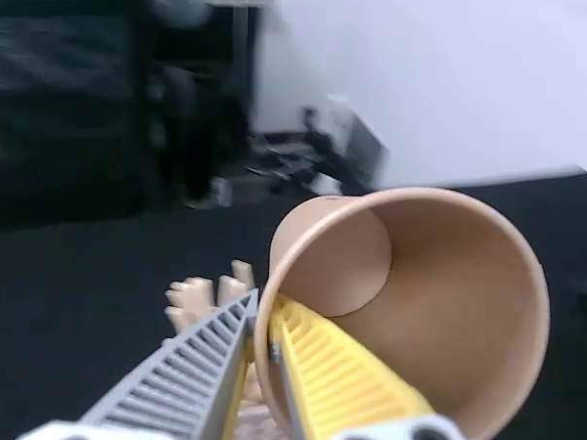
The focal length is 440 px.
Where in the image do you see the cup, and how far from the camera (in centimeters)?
(432, 294), 16.6 centimeters

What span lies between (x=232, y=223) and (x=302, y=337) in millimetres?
480

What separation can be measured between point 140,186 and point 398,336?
83.6cm

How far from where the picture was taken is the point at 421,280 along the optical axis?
0.17 meters

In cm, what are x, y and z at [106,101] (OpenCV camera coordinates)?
(-32.4, -20.6, 76.5)

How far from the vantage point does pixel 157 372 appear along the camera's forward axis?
0.306ft

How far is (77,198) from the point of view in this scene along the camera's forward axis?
88.2cm

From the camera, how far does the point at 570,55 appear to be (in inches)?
29.39

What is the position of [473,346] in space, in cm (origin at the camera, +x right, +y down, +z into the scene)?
(5.8, 4.1, 14.6)

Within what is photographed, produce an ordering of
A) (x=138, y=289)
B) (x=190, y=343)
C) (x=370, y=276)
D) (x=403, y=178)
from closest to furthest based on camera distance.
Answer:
(x=190, y=343) < (x=370, y=276) < (x=138, y=289) < (x=403, y=178)

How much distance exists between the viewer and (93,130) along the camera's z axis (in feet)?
2.60

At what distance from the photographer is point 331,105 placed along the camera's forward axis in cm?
162.1

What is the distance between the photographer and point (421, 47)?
1110 millimetres

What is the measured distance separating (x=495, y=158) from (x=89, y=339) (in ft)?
2.75

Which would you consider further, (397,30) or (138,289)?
(397,30)

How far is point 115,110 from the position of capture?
2.572 ft

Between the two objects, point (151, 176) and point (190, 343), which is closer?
point (190, 343)

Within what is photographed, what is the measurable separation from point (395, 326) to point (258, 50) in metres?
1.63
